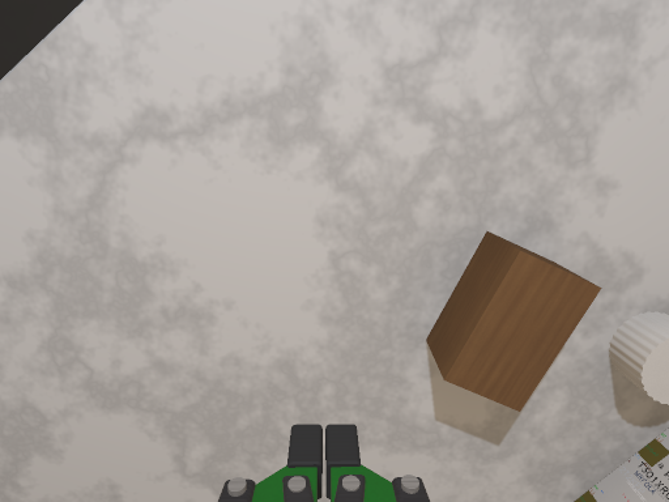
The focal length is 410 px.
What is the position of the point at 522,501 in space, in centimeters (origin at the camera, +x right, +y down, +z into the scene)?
(11.7, 15.6, 25.5)

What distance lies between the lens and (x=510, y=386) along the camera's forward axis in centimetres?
18.9

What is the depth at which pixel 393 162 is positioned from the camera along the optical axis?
0.664 feet

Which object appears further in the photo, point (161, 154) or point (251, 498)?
point (161, 154)

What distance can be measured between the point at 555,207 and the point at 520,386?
9.1 cm

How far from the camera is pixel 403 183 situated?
205 millimetres

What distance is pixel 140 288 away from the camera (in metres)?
0.220

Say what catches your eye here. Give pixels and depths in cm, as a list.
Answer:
- cap (644,353): 20.3 cm
- block (507,320): 18.0 cm

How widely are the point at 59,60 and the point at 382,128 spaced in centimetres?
15.5

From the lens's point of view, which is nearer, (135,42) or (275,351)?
(135,42)

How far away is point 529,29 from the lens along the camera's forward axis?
0.187 meters

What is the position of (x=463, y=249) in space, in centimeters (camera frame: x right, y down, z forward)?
(6.7, -0.1, 21.3)

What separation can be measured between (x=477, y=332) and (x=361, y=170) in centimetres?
9.4

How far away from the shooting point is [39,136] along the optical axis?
0.200 m

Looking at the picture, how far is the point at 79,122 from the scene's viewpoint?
0.651 feet

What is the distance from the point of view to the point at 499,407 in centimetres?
23.8

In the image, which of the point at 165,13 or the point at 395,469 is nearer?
the point at 165,13

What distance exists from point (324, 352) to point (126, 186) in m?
0.136
